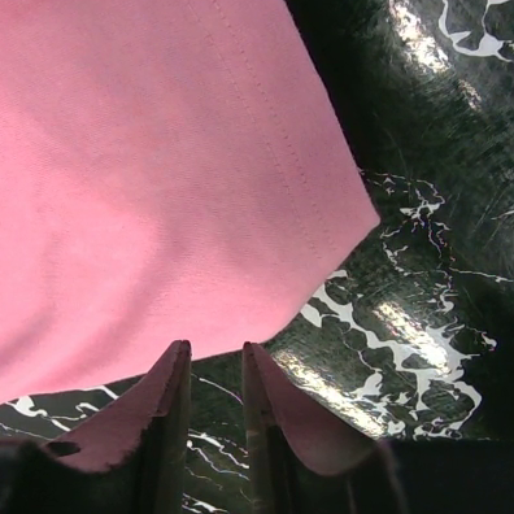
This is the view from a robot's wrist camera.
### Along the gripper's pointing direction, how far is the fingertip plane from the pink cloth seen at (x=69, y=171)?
58 millimeters

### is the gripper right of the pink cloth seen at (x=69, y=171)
yes

